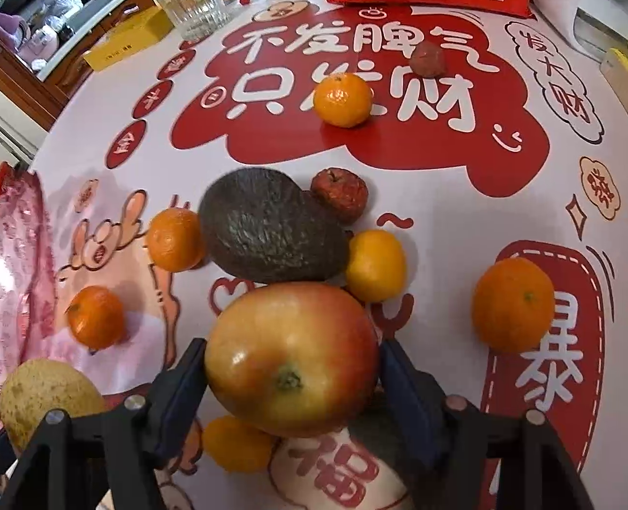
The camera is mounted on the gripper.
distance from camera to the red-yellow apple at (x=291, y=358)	0.094 m
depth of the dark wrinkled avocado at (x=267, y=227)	0.127 m
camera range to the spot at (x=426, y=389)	0.080 m
